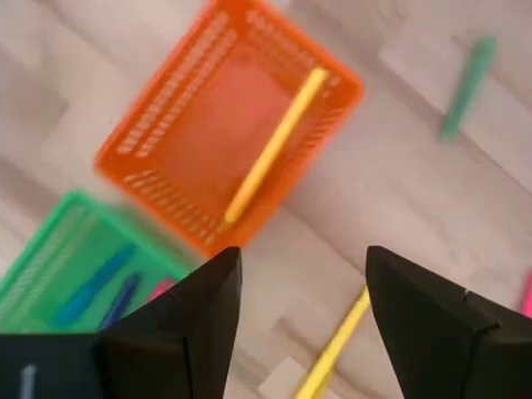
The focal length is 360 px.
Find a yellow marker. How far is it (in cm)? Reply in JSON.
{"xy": [333, 349], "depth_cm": 30.2}
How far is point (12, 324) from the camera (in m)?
0.288
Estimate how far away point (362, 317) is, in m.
0.306
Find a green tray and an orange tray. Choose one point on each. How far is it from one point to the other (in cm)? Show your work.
Green tray: at (62, 272), depth ≈ 29.6 cm
Orange tray: at (233, 122), depth ≈ 28.9 cm
Difference across the image ≈ 18.8 cm
Depth difference = 29.6 - 28.9 = 0.7 cm
Total distance = √(difference across the image² + depth difference²) = √(18.8² + 0.7²) = 18.8 cm
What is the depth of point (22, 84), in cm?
29.3
